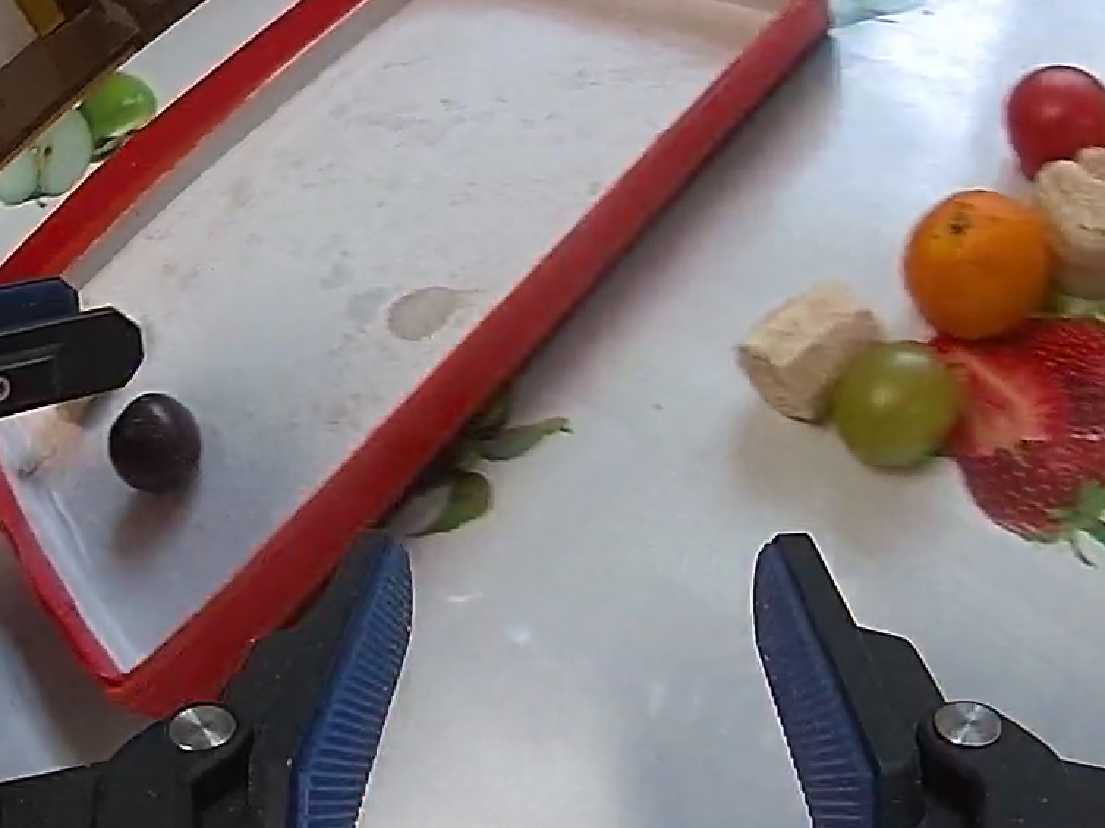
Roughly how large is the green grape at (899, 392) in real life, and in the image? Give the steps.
True span ≈ 2.8 cm
Opposite edges: (867, 464), (922, 344)
Span in the image = √((922 − 867)² + (464 − 344)²) = 132 px
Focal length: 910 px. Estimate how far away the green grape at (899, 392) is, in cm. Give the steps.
Depth = focal length × true span / span in the image = 910 × 2.8 / 132 = 19.3 cm
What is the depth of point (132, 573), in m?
0.227
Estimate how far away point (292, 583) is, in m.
0.194
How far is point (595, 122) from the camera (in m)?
0.293
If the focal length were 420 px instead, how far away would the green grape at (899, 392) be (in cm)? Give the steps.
Depth = focal length × true span / span in the image = 420 × 2.8 / 132 = 8.9 cm
